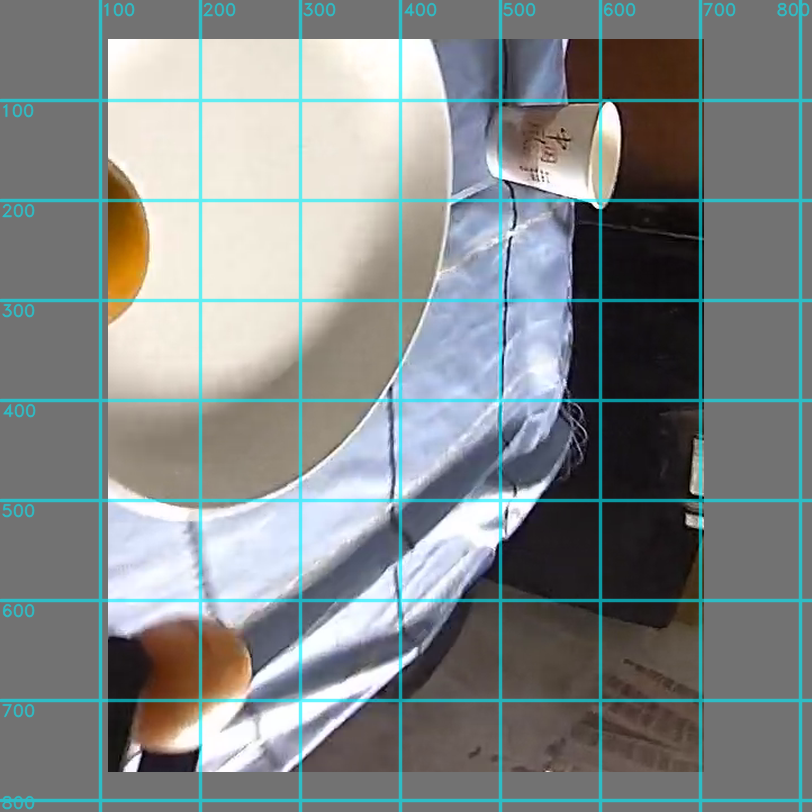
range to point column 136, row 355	26.3 centimeters.
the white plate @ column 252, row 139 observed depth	27.7 centimeters.
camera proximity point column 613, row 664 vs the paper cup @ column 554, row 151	The paper cup @ column 554, row 151.
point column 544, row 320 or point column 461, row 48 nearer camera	Point column 461, row 48.
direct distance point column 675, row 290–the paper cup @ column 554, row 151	87.0 centimeters.
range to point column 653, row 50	107.2 centimeters.
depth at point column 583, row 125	42.1 centimeters.
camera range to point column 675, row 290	120.7 centimeters.
